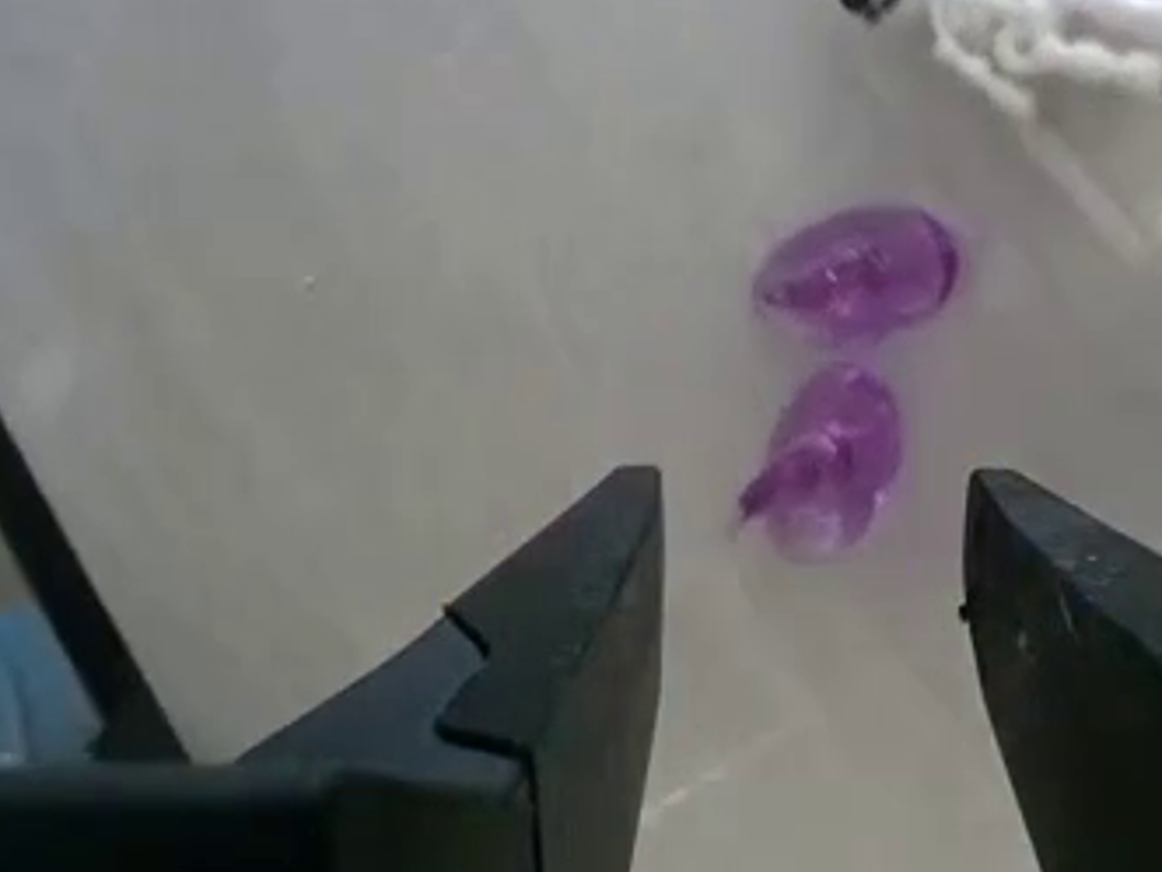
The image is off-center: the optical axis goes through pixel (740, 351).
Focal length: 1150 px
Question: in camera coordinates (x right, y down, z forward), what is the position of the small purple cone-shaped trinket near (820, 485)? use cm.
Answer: (1.0, 1.6, 12.9)

